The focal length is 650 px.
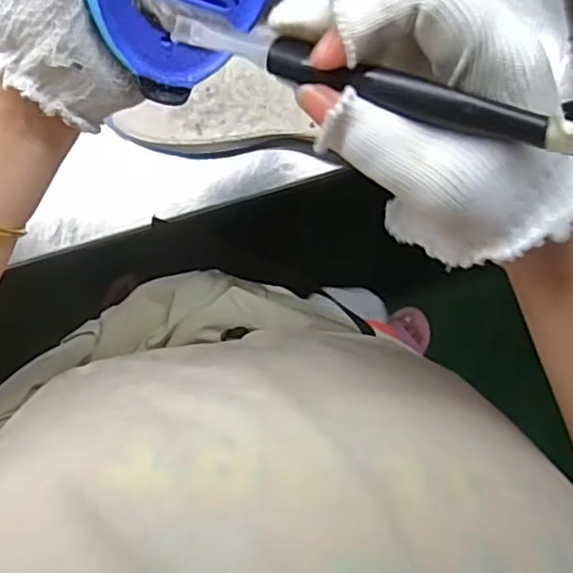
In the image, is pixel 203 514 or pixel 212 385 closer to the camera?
pixel 203 514

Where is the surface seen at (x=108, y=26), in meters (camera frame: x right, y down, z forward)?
(-0.072, -0.106, 0.254)

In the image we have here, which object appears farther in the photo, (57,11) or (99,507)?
(57,11)

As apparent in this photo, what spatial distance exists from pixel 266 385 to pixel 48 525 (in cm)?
10.4

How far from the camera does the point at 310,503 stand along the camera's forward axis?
22.7 cm

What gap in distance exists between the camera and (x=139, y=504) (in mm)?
220

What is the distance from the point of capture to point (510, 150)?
0.706 feet

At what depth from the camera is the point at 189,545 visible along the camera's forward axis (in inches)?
8.33

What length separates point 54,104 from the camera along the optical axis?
0.862 ft

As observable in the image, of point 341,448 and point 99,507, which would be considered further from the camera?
point 341,448

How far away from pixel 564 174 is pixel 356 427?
0.400 ft

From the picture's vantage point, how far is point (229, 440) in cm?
25.0

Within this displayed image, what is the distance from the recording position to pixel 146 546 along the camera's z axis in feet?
0.681

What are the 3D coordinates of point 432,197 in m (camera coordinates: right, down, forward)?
(0.050, -0.031, 0.219)

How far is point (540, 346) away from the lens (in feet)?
0.954

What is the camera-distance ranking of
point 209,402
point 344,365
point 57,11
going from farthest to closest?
point 344,365, point 209,402, point 57,11

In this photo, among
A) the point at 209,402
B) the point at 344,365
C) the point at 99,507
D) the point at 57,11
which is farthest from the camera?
the point at 344,365

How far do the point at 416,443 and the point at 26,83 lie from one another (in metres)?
0.208

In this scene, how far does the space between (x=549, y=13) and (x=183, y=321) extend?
0.479 metres

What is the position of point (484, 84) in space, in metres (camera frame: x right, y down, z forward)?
(0.067, -0.068, 0.212)

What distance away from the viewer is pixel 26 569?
7.60 inches

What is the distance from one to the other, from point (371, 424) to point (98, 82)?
178 mm
